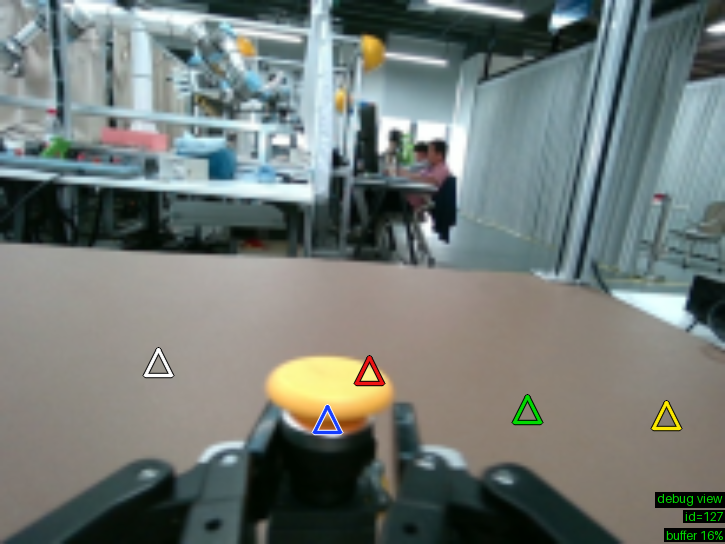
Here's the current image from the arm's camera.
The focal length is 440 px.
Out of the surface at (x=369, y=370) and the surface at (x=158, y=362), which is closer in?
surface at (x=369, y=370)
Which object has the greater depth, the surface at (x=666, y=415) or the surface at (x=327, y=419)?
surface at (x=666, y=415)
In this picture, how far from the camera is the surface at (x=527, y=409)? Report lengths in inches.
11.0
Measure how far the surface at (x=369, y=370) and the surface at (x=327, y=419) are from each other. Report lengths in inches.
1.0
